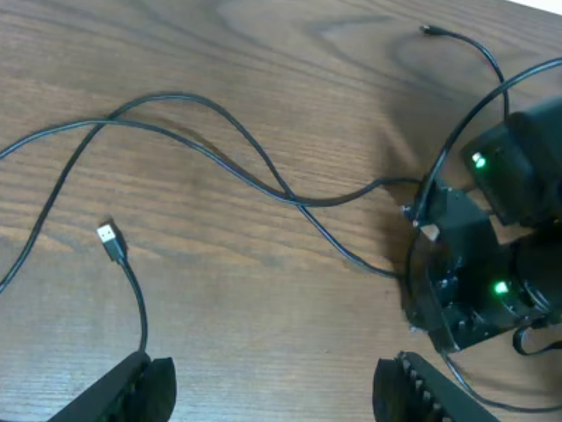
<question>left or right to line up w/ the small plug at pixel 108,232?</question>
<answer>Should be left.</answer>
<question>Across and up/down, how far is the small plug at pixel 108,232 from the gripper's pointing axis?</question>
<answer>Move 139 millimetres left and 107 millimetres down.</answer>
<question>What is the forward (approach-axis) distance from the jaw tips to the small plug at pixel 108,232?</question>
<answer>264 millimetres.</answer>
